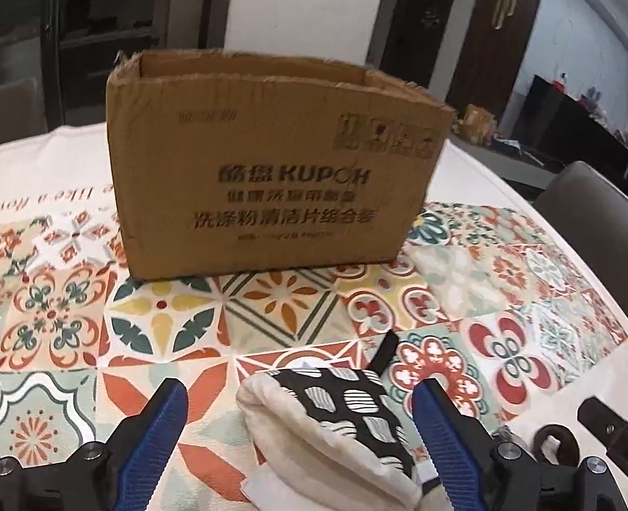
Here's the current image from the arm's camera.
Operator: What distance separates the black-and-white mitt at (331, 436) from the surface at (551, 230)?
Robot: 54.9 centimeters
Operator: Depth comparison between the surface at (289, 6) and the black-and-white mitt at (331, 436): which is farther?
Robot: the surface at (289, 6)
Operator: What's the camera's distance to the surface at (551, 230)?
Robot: 47.9 centimeters
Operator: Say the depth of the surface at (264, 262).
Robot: 26.1 centimeters
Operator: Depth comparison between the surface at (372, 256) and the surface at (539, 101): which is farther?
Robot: the surface at (539, 101)
